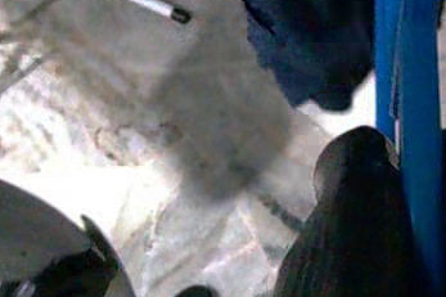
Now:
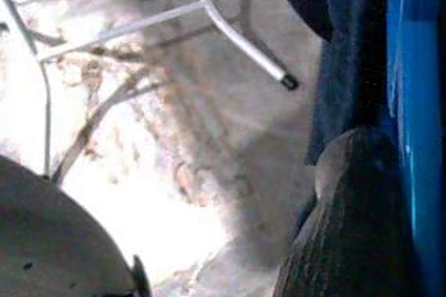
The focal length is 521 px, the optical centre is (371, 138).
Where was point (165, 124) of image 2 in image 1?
[65, 96]
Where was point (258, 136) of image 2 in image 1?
[169, 80]
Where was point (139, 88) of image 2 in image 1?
[22, 68]
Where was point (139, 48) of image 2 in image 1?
[5, 26]
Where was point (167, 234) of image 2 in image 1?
[111, 201]
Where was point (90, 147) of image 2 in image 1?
out of view
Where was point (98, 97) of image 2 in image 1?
out of view
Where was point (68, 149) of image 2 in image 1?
out of view
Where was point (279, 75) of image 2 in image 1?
[167, 11]
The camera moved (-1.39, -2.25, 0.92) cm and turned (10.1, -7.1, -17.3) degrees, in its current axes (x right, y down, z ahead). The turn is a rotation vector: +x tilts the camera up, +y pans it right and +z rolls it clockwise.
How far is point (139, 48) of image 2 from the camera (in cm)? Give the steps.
In image 1: (5, 26)
Lens distortion: small
With the camera's turn undone = (5, 26) rotated by (-10.1, 7.1, 17.3) degrees = (135, 39)
Disparity in y = 39 - 48 = -9 px, too small to triangulate
Depth by eye ≈ 114.7 cm
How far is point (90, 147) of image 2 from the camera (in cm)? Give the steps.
In image 1: out of view, so can't triangulate
Depth by eye ≈ 98.0 cm
